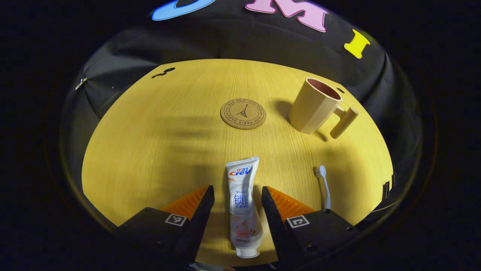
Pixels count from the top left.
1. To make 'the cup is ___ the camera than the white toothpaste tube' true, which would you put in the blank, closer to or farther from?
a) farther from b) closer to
a) farther from
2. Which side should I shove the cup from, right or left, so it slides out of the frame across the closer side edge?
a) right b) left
b) left
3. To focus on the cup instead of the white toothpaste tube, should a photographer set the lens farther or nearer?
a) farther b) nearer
a) farther
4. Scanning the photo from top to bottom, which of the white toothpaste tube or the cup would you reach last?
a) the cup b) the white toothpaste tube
b) the white toothpaste tube
